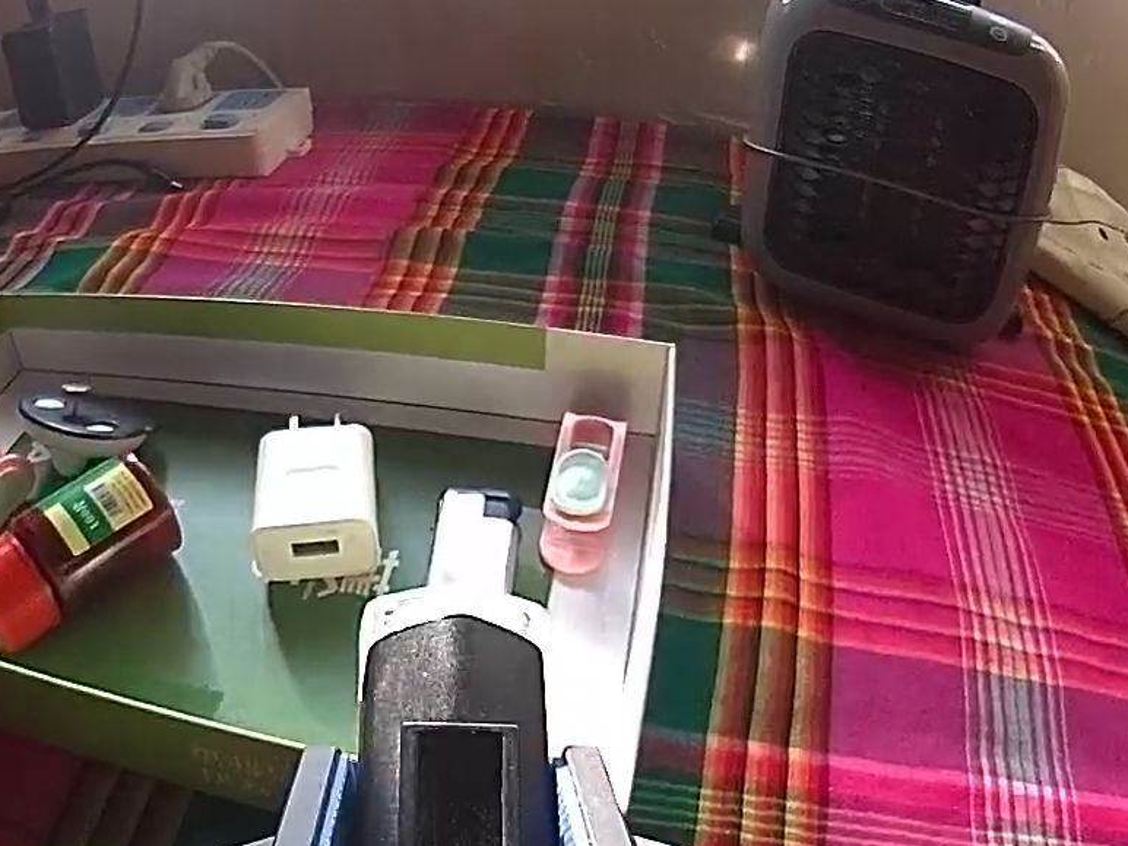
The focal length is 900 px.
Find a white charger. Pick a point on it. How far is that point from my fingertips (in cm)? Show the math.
Where the fingertips would meet: at (448, 794), depth: about 12.9 cm
White charger: at (313, 479), depth: about 23.7 cm
Ahead = object depth - fingertip depth = 23.7 - 12.9 = 10.8 cm
Right of the fingertips: about -3.5 cm
Down from the fingertips: about -5.4 cm
Total distance = sqrt(ahead^2 + right^2 + down^2) = sqrt(10.8^2 + (-3.5)^2 + (-5.4)^2) = 12.6 cm
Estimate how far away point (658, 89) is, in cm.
45.7
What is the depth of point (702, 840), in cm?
18.5
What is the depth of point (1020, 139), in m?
0.24
